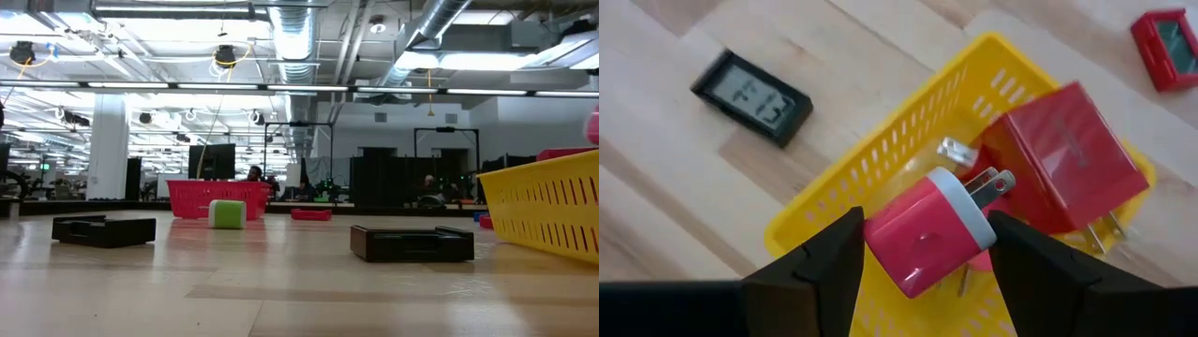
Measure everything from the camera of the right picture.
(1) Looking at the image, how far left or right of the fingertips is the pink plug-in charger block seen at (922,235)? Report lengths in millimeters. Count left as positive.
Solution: 4
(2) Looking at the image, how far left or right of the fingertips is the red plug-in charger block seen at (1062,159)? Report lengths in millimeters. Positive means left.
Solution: -56
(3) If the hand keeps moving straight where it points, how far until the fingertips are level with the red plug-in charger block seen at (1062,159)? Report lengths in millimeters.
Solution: 21
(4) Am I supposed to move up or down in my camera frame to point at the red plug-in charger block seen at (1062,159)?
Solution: up
